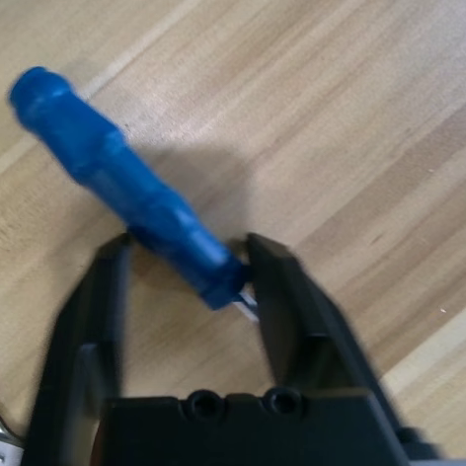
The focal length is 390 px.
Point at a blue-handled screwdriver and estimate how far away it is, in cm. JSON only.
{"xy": [89, 145], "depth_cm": 11.2}
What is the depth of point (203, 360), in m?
0.137
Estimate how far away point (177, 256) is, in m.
0.117
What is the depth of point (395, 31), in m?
0.118
